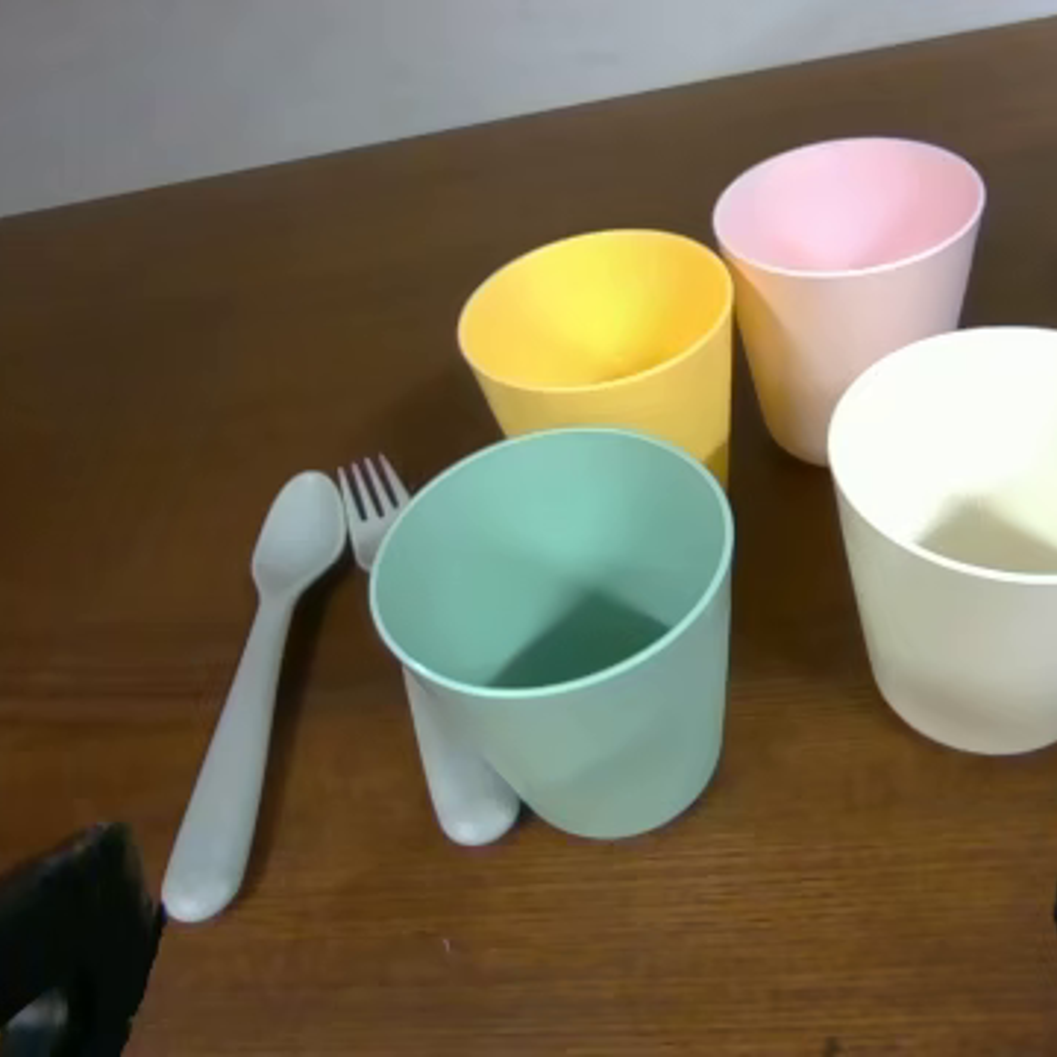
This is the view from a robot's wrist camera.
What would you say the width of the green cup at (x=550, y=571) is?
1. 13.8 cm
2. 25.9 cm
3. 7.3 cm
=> 3
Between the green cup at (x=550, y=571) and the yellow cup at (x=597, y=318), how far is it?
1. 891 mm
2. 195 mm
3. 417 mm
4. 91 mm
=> 4
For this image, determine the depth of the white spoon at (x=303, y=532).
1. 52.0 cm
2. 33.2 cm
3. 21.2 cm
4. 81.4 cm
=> 2
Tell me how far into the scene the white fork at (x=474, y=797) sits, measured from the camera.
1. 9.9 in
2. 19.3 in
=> 1
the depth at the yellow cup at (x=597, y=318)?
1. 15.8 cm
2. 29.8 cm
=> 2
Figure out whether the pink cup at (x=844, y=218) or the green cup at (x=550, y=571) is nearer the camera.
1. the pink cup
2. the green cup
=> 2
